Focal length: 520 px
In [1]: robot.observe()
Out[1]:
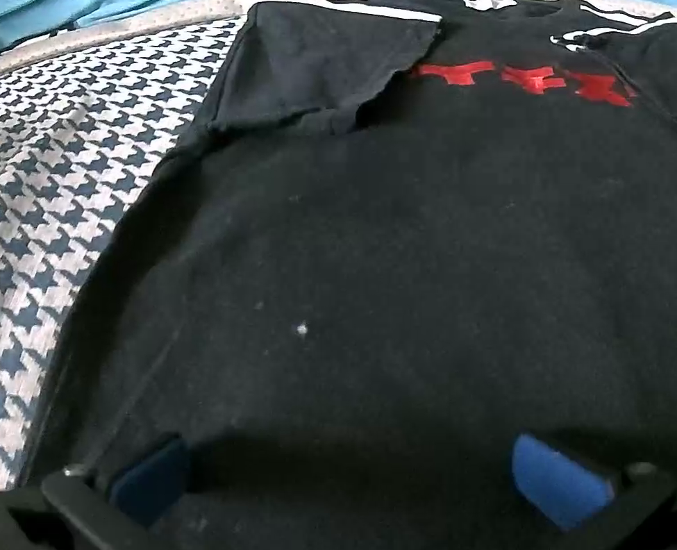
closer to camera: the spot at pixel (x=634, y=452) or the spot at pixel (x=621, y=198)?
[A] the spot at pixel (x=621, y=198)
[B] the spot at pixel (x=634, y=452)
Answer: B
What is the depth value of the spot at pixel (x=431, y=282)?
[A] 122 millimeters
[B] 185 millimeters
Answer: B
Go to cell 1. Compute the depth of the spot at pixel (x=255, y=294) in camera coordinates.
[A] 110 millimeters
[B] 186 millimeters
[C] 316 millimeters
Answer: B
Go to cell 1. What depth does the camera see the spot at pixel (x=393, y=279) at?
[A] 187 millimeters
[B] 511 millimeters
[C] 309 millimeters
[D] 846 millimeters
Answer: A
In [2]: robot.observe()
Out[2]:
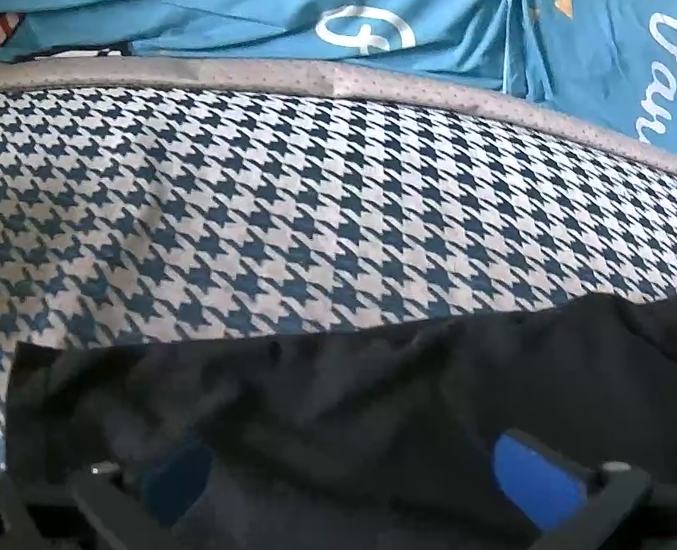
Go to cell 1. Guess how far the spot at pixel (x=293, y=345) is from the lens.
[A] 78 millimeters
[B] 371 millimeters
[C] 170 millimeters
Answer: C
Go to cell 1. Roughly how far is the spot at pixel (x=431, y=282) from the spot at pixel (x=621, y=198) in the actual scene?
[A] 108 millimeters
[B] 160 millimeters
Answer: A
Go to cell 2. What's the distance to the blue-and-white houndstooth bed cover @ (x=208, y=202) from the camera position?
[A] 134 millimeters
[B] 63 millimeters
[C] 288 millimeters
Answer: C
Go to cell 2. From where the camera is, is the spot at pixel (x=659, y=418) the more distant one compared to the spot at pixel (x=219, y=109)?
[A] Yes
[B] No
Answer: B
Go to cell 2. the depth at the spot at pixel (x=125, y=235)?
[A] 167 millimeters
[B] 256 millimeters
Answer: B
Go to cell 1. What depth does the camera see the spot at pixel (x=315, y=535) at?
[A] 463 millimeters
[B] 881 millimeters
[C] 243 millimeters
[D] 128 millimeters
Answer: D
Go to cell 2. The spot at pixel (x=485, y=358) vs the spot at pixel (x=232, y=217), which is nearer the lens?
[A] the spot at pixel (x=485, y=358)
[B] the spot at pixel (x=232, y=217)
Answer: A
